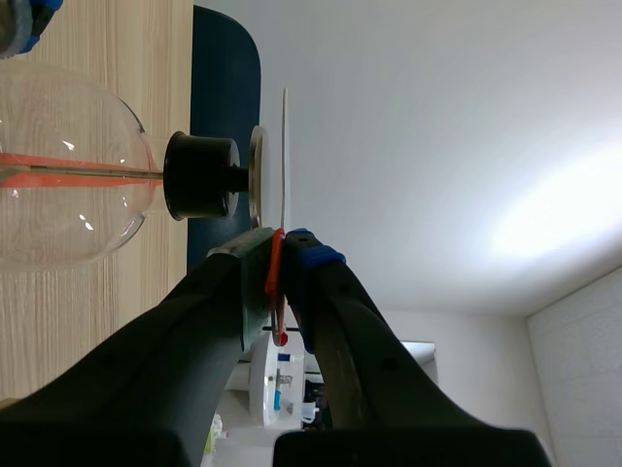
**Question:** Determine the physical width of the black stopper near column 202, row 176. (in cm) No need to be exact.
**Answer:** about 3 cm

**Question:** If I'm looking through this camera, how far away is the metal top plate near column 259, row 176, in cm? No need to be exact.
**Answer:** about 15 cm

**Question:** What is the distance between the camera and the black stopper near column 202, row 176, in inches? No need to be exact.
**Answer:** about 6 in

